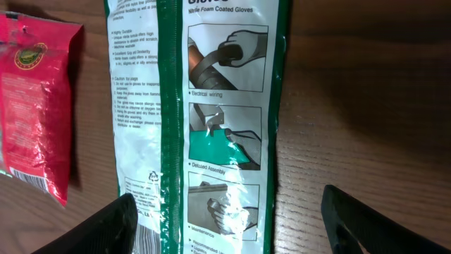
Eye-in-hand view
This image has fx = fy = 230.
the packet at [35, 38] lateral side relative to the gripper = left
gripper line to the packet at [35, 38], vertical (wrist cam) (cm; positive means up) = 6
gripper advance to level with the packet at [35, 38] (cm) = 13
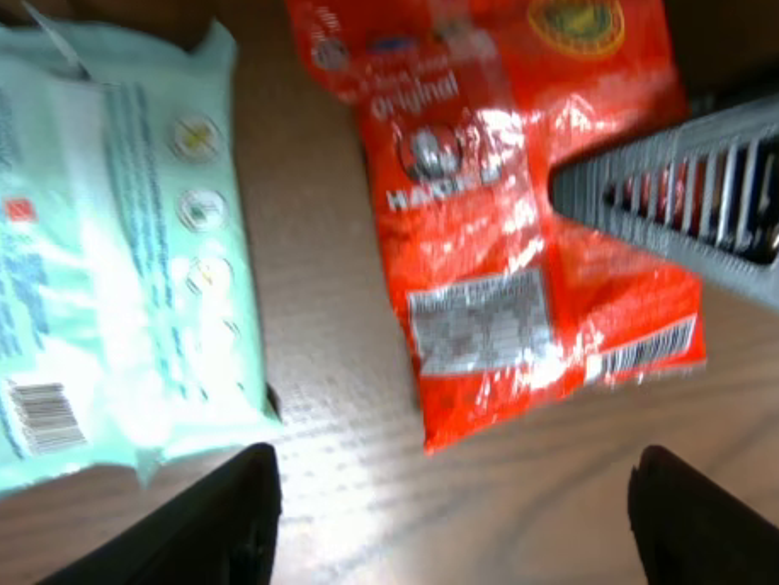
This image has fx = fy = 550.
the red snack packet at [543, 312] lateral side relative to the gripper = right
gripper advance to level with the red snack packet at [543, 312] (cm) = 9
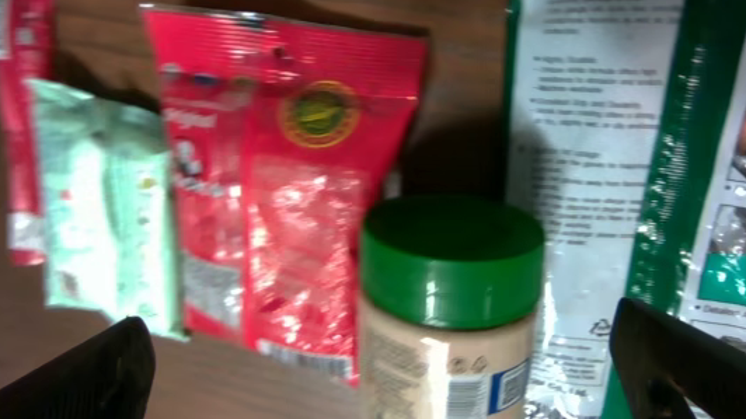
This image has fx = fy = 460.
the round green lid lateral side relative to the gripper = right
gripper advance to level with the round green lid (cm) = 5
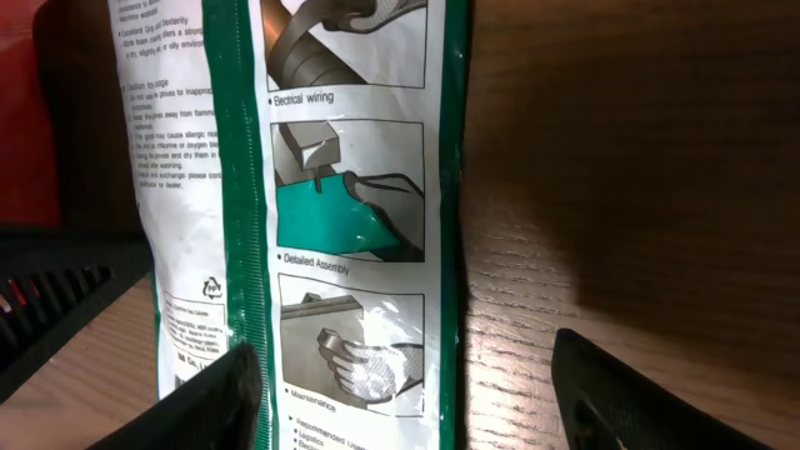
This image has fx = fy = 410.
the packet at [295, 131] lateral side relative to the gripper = left
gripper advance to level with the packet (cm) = 4
